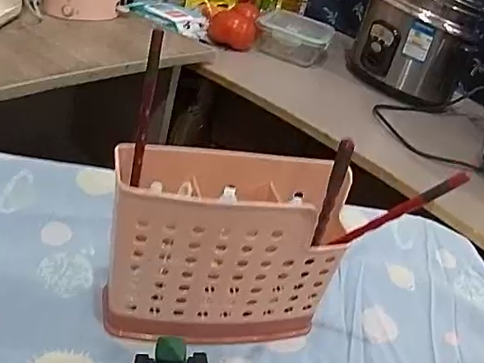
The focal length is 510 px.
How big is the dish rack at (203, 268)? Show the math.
True size: about 15.9 cm
Opposite edges: (218, 343), (234, 152)
Size in the image = sqrt((234 - 218)^2 + (343 - 152)^2) = 192 px
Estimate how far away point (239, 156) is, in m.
0.387
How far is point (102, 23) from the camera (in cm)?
86.9
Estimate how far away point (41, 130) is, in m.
1.155
